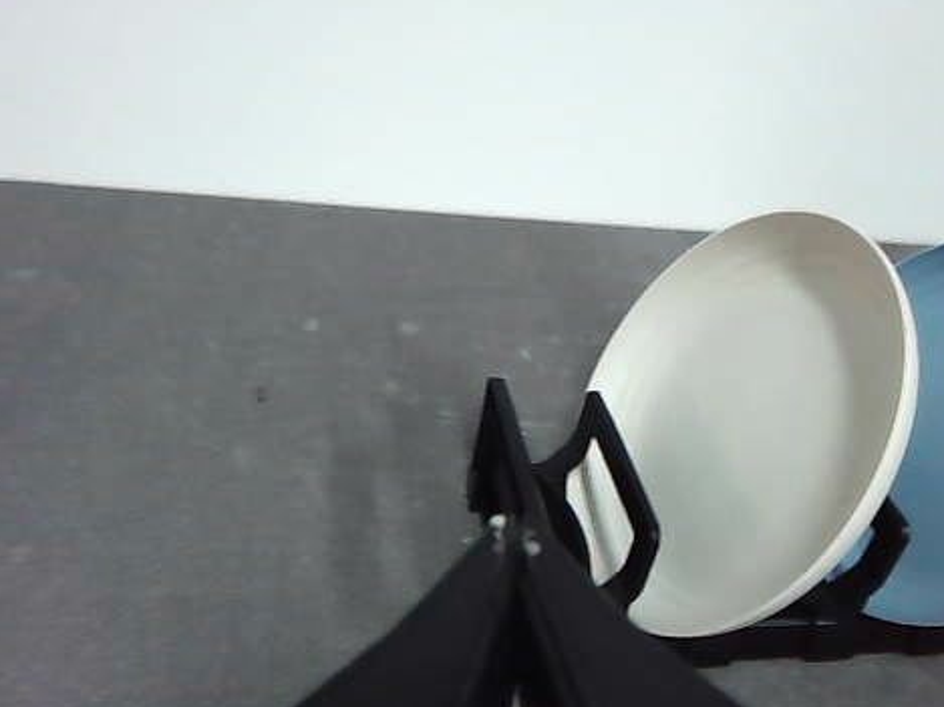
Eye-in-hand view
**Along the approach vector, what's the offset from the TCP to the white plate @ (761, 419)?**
10.8 in from the fingertips.

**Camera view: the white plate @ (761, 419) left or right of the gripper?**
My answer: right.

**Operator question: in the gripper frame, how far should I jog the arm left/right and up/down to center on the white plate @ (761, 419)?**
Shift 4.5 in to the right and 4.0 in down.

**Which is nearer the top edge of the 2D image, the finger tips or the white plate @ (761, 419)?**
The white plate @ (761, 419) is closer to the top edge than the finger tips.

